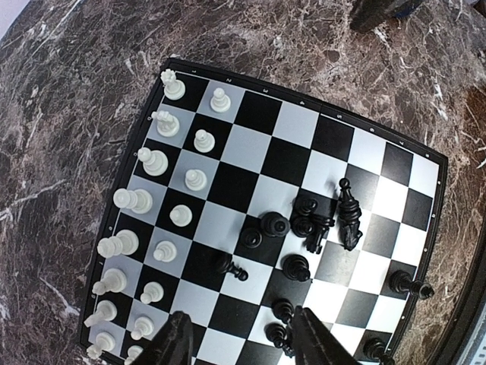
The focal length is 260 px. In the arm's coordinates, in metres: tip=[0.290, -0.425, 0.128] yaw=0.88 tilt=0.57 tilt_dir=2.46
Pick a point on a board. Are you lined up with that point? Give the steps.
Board: at (285, 160)
Going straight down, the gripper lands at: (242, 277)
Offset right in the image ≈ 0.035 m
Offset up in the image ≈ 0.087 m
Image right, in the arm's axes = (cos(yaw), sin(yaw)) = (cos(0.88), sin(0.88)) = (0.637, 0.771)
Image up, in the arm's axes = (-sin(yaw), cos(yaw)) = (-0.771, 0.637)
Move = offset right × image right + offset up × image up = 0.035 × (0.637, 0.771) + 0.087 × (-0.771, 0.637) = (-0.045, 0.082) m
Target = tip + move = (0.290, -0.425) + (-0.045, 0.082) = (0.245, -0.343) m
Distance to move = √((-0.045)² + 0.082²) = 0.094 m
Lined up (within 0.02 m)? 0.094 ≥ 0.02, so no
